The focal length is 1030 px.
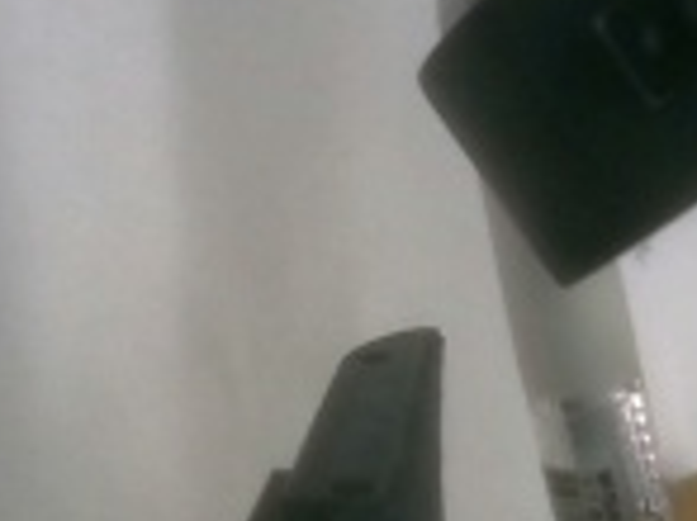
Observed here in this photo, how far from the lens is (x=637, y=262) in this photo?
32.4 centimetres

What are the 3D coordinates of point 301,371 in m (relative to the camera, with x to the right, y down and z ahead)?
(-0.007, 0.018, 0.170)

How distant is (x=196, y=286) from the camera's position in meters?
0.154

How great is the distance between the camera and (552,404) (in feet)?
0.322

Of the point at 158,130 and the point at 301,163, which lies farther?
the point at 301,163

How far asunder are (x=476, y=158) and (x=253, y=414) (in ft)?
0.271

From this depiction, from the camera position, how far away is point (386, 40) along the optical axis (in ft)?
0.697

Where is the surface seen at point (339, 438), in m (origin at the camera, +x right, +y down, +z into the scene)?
(-0.001, 0.014, 0.083)

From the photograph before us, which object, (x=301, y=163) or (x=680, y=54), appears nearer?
(x=680, y=54)

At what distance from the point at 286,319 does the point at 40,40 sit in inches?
2.21

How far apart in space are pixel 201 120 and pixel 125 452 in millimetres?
52

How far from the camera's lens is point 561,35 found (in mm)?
79

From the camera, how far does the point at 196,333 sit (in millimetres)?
152

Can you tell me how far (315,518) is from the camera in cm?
7.3

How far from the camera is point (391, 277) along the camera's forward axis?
0.651ft

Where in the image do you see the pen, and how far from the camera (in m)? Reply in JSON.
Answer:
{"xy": [595, 509], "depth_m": 0.099}

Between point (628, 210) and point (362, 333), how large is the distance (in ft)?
0.360

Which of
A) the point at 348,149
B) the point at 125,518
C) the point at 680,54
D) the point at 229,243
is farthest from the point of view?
the point at 348,149
